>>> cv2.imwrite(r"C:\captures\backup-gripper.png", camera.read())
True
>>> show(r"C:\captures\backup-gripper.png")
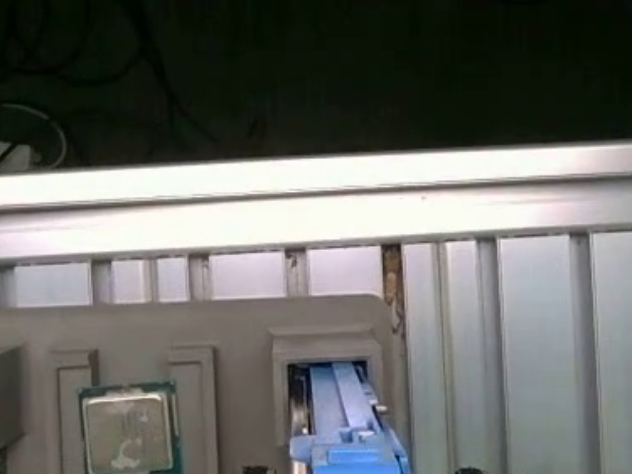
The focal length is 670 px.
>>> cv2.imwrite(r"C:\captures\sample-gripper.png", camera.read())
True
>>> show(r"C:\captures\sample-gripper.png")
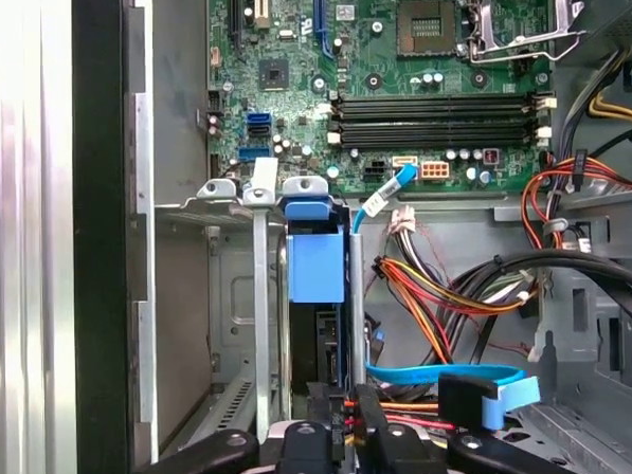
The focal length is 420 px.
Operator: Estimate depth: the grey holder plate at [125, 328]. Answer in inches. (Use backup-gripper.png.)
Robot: 10.5
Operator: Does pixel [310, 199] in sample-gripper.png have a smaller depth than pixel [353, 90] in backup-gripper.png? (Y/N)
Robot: Y.
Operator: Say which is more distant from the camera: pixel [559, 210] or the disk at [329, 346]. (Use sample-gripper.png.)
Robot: pixel [559, 210]
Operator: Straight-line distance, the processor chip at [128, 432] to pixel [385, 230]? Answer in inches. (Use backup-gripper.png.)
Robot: 5.0
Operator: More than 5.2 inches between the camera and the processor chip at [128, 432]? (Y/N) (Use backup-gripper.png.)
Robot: Y.
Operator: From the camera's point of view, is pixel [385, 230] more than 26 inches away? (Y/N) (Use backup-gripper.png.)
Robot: N.
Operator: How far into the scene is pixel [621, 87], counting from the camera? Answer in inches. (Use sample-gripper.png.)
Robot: 12.0
